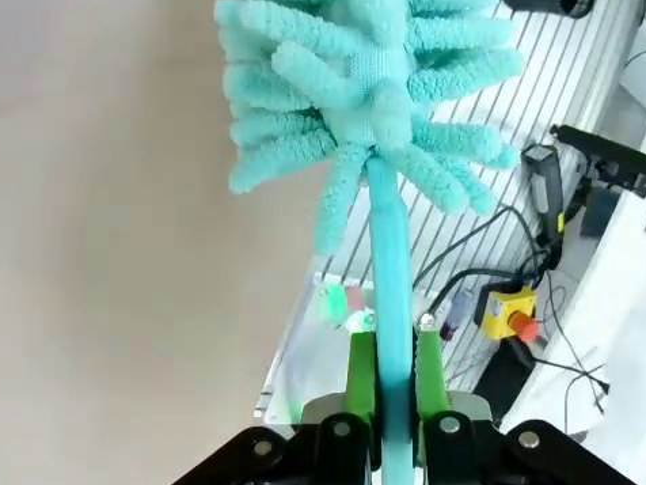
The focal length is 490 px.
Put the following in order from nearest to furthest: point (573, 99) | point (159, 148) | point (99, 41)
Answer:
point (99, 41)
point (159, 148)
point (573, 99)

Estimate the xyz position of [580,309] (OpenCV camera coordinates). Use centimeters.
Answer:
(40.8, 10.8, 70.1)

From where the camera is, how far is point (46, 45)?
27.9 cm

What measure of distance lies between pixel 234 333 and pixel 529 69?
1.720 feet

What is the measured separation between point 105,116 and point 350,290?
39.7cm

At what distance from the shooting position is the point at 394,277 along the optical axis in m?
0.120

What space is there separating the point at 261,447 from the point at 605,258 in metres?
0.732

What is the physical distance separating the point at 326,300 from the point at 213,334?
0.220 m

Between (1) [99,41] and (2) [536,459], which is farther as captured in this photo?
(1) [99,41]

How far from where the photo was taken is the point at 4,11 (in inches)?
10.07

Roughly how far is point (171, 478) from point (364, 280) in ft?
1.136

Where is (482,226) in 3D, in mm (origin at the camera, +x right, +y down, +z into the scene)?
(231, -23, 685)

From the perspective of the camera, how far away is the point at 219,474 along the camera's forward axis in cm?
9.3

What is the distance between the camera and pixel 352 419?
105mm

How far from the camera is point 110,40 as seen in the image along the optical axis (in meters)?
0.298

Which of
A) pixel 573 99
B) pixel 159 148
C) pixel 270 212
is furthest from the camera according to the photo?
pixel 573 99

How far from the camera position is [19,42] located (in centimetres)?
27.0

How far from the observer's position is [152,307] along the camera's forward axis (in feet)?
1.300

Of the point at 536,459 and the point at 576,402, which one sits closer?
the point at 536,459

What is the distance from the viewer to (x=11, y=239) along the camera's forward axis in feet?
1.055

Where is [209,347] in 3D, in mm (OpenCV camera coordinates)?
(-105, 96, 436)

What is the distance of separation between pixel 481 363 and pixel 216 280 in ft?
1.882
